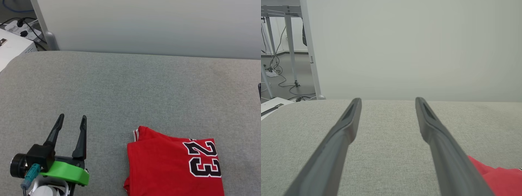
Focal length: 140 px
1. Which of these is closer to the viewer: pixel (400, 147) or the garment at pixel (513, 178)?
a) the garment at pixel (513, 178)
b) pixel (400, 147)
a
2. Please tell me whether pixel (287, 159) or pixel (513, 71) is farther from the camera.
a) pixel (513, 71)
b) pixel (287, 159)
a
3. Quick one: depth of pixel (434, 188)?
a) 0.212 m
b) 0.398 m
a
